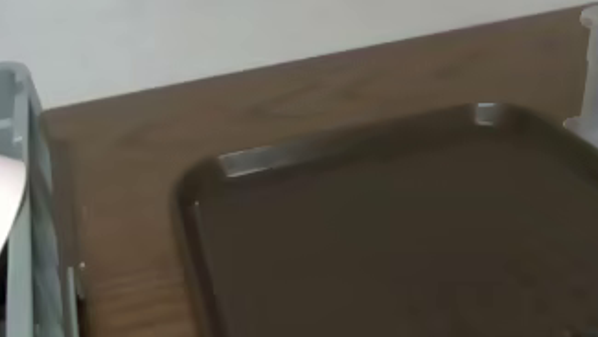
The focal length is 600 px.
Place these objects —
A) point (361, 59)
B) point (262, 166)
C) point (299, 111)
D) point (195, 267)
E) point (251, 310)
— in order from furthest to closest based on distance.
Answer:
point (361, 59), point (299, 111), point (262, 166), point (195, 267), point (251, 310)

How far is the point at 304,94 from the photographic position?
57.5cm

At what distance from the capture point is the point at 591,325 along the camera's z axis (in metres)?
0.313

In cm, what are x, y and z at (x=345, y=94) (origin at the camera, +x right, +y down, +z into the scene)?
(4.3, -7.0, 57.0)

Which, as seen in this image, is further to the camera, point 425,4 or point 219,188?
point 425,4

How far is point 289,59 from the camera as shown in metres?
0.647

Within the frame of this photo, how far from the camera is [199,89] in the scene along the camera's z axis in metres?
0.598

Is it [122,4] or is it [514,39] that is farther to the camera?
[514,39]

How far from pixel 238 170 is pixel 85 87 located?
23.0 centimetres

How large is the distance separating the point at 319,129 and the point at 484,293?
22.2 cm

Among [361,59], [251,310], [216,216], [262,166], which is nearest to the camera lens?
[251,310]

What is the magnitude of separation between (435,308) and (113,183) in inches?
10.36

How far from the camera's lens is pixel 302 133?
0.512 metres

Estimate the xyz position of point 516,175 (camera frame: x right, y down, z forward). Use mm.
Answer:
(154, 5, 431)

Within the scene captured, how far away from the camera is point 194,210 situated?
1.370 feet

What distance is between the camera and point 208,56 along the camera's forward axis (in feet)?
2.013

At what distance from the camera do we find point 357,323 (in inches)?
12.69

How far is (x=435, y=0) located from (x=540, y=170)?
0.303 m

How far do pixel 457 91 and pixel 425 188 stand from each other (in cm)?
17.5

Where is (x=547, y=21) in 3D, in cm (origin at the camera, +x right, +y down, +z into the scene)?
(29.0, -17.3, 70.6)

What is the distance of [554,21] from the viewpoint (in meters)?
0.704

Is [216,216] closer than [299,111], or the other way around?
[216,216]

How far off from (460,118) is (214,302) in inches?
10.46
